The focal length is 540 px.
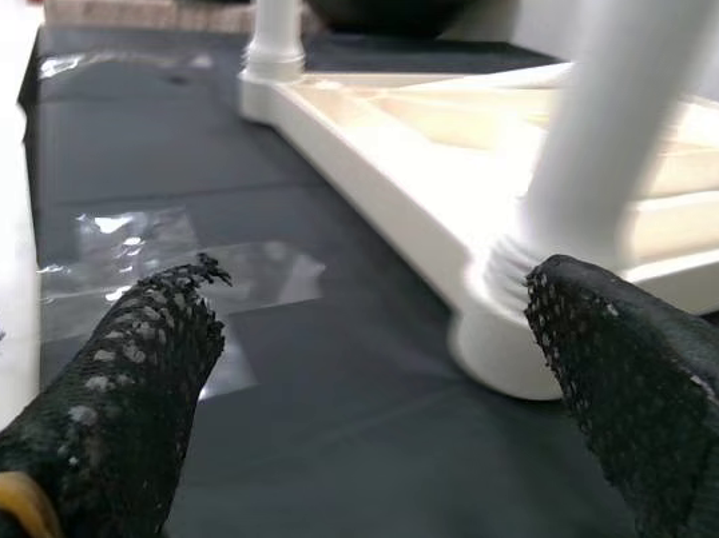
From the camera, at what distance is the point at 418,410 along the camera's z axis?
198 mm

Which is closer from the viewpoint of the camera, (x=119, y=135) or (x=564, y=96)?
(x=564, y=96)

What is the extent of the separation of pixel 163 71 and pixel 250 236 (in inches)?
14.65

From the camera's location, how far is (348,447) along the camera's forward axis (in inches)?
7.03

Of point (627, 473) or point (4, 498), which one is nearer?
point (4, 498)

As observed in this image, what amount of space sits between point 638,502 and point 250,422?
13.1cm

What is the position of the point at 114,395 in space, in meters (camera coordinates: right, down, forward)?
(-0.029, 0.015, 0.063)

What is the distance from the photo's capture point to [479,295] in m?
0.208

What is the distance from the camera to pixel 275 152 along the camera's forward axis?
40.1 cm

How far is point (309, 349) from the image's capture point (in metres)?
0.218

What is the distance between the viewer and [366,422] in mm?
189

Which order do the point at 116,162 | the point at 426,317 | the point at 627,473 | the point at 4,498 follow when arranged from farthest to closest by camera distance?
the point at 116,162 > the point at 426,317 > the point at 627,473 > the point at 4,498

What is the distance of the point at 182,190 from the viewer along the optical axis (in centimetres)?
32.9

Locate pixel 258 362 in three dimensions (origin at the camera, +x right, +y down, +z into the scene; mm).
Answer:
(-39, 35, 207)

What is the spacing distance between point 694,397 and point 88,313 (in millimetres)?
214

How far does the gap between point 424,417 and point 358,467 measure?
0.034 m

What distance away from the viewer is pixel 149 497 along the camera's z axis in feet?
0.218

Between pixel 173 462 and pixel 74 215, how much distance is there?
0.811 feet

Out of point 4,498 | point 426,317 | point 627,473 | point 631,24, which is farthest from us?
point 426,317

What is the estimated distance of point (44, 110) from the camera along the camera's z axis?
1.351 ft

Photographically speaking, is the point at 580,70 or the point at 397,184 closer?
the point at 580,70

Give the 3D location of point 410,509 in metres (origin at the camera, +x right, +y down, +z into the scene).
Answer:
(0.015, 0.071, 0.163)

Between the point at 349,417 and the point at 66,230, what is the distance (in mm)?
179
